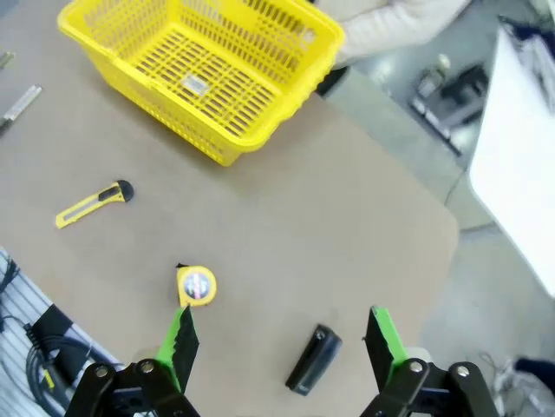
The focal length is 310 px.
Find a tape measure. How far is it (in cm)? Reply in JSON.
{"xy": [196, 287], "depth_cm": 44.7}
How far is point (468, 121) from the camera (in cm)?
190.7
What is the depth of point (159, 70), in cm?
50.5
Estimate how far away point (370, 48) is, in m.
0.528
